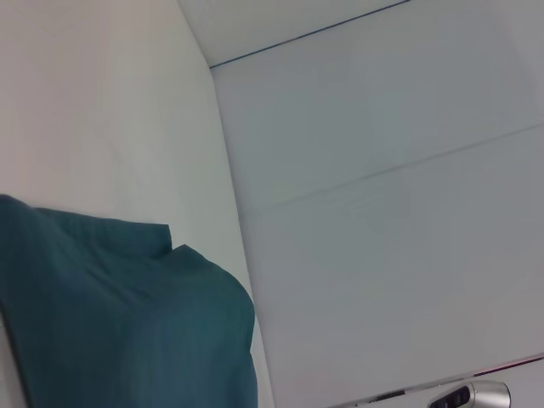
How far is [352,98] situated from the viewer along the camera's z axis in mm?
1022

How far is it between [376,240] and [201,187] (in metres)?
0.326

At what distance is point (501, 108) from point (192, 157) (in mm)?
556

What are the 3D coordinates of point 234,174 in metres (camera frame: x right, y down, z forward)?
(-0.064, -0.066, 1.031)

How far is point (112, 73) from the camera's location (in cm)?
52.1

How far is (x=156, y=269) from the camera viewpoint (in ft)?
1.523

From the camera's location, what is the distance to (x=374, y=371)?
802mm

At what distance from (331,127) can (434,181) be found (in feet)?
0.742

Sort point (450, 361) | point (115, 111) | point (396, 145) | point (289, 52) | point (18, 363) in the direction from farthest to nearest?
point (289, 52), point (396, 145), point (450, 361), point (115, 111), point (18, 363)

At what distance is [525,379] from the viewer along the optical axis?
2.427 ft

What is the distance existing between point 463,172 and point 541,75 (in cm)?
23.3

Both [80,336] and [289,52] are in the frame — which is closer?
[80,336]

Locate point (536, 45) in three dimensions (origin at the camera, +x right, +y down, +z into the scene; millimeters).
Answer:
(494, -297, 954)

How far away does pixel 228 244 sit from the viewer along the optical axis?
2.720 ft

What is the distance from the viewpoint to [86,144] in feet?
1.347

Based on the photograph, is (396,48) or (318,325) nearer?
(318,325)

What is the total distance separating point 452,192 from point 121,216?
24.60 inches

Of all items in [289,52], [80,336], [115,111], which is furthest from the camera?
[289,52]

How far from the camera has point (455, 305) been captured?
80.7 cm

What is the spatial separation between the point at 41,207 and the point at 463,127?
2.600 ft

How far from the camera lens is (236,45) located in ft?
3.646

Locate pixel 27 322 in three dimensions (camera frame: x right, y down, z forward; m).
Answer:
(-0.123, 0.060, 0.271)

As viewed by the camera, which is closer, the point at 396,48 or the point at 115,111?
the point at 115,111
